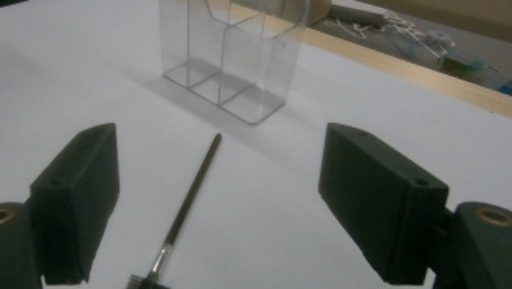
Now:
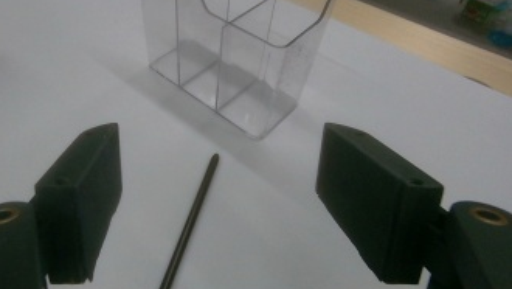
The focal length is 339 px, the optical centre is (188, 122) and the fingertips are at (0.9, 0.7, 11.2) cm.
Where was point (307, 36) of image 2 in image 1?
[289, 35]
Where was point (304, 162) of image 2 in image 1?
[294, 144]
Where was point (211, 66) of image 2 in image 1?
[214, 75]
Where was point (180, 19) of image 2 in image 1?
[191, 33]
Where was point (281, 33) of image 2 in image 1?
[270, 33]
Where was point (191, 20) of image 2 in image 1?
[199, 31]
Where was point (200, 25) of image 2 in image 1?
[207, 35]
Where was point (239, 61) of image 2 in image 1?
[237, 70]
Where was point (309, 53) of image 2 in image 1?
[291, 52]
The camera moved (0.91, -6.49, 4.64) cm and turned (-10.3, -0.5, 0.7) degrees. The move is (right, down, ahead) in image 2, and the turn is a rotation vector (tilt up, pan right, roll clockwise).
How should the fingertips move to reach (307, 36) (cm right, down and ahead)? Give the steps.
In image 1: (289, 35)
Lens distortion: small
Corrected for the turn = (289, 35) rotated by (10.3, 0.5, -0.7) degrees = (298, -36)
Parallax in y = -36 - 36 = -72 px
Pixels from centre = -36 - 122 = -158 px
Depth = (focal length * move down - pixels from centre * move ahead) / parallax = (339 * (-6.49) - (-158) * 4.64) / (-72) = (-2200.11 - (-733.12)) / (-72) = -1466.99 / (-72) = 20.4 cm
Right of the camera = (x - centre x) * depth / focal length = (307 - 188) * 20.4 / 339 = 7.2 cm
Down from the camera = (y - centre y) * depth / focal length = (36 - 122) * 20.4 / 339 = -5.2 cm
From the fingertips = (right, down, depth) - fingertips = (7.2, -5.2, 20.4) - (0.9, 0.7, 11.2) = (6.3, -5.9, 9.2) cm
Between the fingers? no
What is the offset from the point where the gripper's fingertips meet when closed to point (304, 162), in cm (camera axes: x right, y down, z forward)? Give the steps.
In image 1: (294, 144)
Lens distortion: small
Corrected for the turn = (294, 144) rotated by (10.3, 0.5, -0.7) degrees = (298, 82)
Parallax in y = 82 - 162 = -80 px
Pixels from centre = 82 - 122 = -40 px
Depth = (focal length * move down - pixels from centre * move ahead) / parallax = (339 * (-6.49) - (-40) * 4.64) / (-80) = (-2200.11 - (-185.6)) / (-80) = -2014.51 / (-80) = 25.2 cm
Right of the camera = (x - centre x) * depth / focal length = (304 - 188) * 25.2 / 339 = 8.6 cm
Down from the camera = (y - centre y) * depth / focal length = (162 - 122) * 25.2 / 339 = 3.0 cm
From the fingertips = (right, down, depth) - fingertips = (8.6, 3.0, 25.2) - (0.9, 0.7, 11.2) = (7.7, 2.3, 14.0) cm
Between the fingers? no
